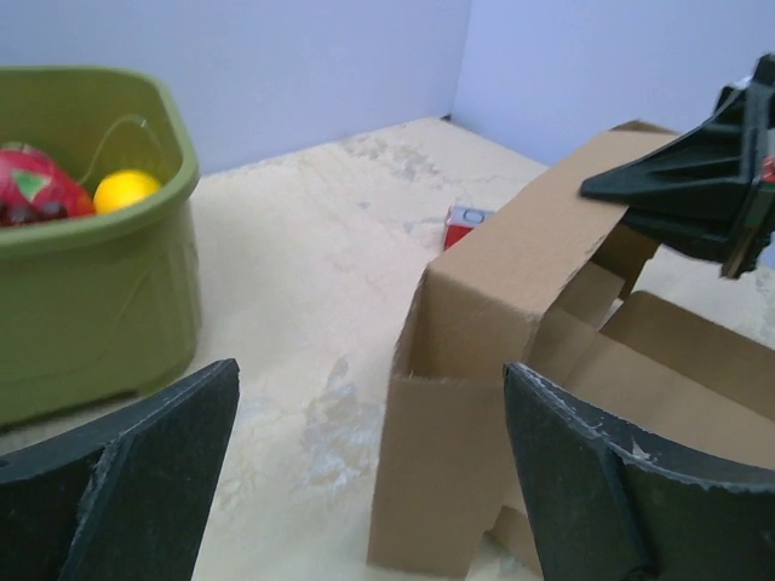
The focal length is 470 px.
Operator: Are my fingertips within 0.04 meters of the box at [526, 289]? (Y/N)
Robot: N
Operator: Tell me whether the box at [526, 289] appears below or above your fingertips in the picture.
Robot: The box at [526, 289] appears above the fingertips in the picture.
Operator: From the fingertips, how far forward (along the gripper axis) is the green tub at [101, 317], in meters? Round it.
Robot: Roughly 0.10 meters ahead of the tips.
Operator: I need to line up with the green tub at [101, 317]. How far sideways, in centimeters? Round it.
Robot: 17 centimeters left, roughly.
